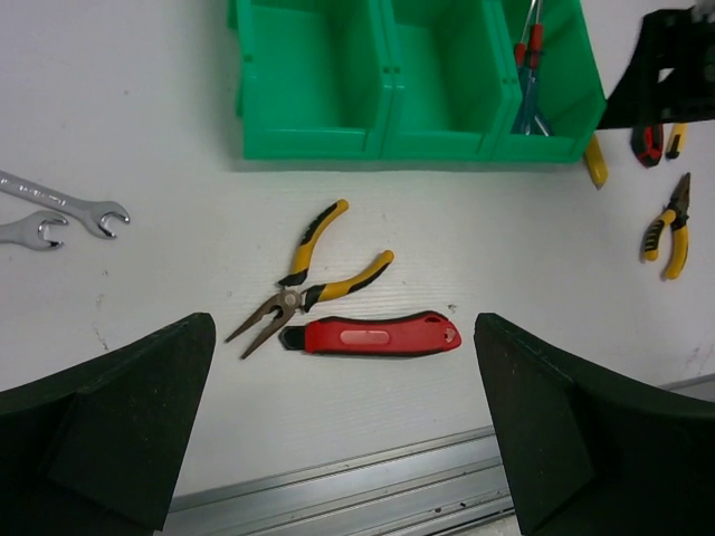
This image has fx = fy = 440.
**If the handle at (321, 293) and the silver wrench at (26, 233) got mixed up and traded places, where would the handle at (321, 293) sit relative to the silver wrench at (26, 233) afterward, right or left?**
Left

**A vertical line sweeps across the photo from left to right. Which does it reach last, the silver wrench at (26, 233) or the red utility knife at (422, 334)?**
The red utility knife

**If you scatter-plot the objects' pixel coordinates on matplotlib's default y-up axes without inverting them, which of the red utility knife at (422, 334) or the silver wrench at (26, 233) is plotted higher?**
The red utility knife

